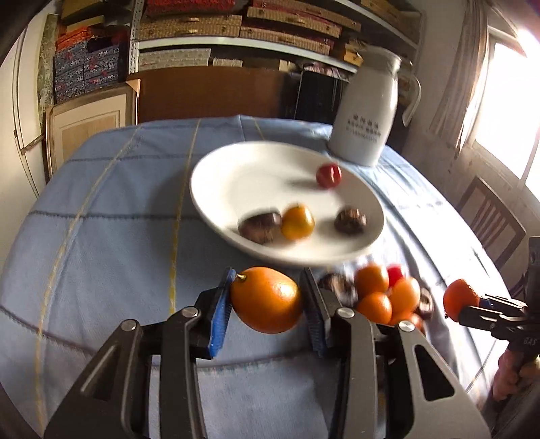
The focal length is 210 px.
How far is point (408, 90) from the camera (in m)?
1.099
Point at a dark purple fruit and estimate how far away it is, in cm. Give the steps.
Location: (261, 227)
Edge pixels: (257, 213), (264, 243)
Apparent size = sqrt((264 - 257)^2 + (243 - 213)^2) = 31 px
True size ≈ 2.9 cm
Distance = focal length * true size / apparent size = 210 * 2.9 / 31 = 19.6 cm
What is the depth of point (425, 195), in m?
0.404
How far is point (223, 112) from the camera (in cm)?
100.2
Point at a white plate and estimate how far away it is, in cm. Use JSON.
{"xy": [242, 179], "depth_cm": 29.9}
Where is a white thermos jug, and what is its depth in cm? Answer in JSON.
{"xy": [366, 111], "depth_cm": 37.0}
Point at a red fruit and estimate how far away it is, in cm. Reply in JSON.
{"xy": [329, 174], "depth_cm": 29.7}
